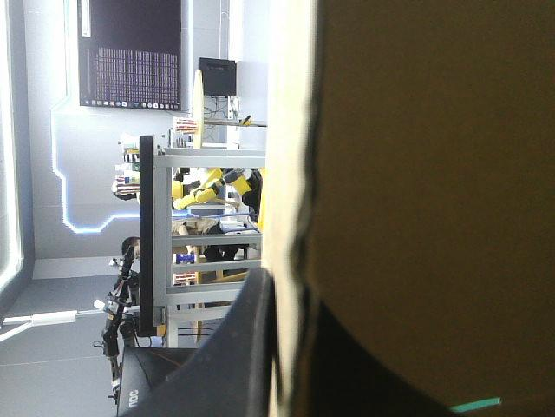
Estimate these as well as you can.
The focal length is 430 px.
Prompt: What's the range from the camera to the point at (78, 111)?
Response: ~218.9 inches

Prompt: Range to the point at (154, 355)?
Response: ~86.6 inches

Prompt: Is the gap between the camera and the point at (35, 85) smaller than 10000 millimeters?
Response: yep

